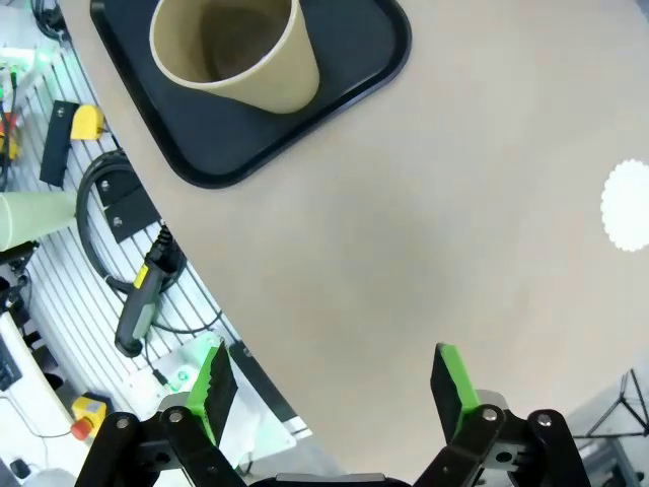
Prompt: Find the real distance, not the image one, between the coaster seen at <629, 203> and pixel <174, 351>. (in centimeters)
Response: Approximately 65.1 cm.

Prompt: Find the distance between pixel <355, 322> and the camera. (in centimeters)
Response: Approximately 35.6 cm.

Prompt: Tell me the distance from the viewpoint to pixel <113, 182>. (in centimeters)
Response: Approximately 49.4 cm.

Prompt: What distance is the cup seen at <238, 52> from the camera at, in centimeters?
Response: Approximately 30.2 cm.

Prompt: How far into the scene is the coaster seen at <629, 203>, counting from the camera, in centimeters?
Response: Approximately 29.7 cm.

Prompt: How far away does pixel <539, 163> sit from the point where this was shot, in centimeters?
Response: Approximately 30.4 cm.

